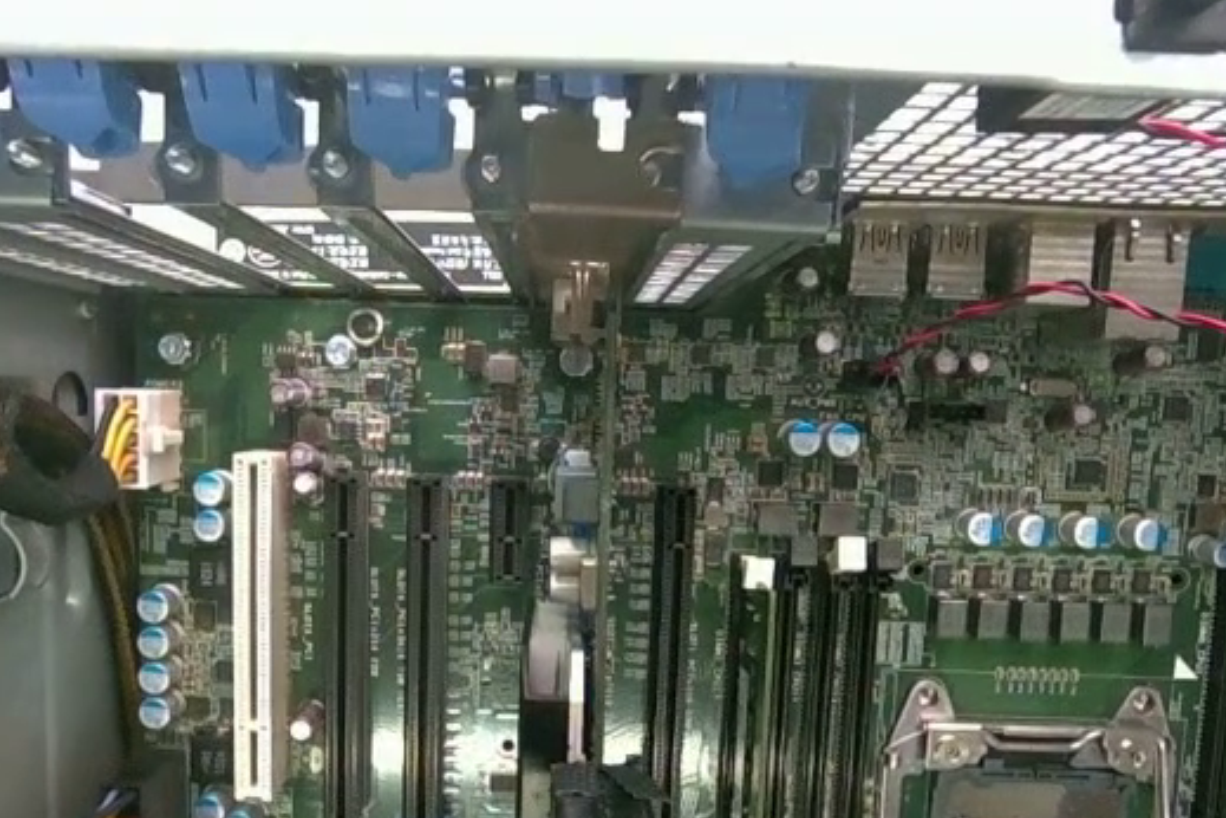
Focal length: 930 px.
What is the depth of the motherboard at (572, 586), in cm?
23.7
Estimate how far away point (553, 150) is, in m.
0.115
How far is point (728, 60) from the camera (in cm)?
8.0
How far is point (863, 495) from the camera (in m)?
0.233
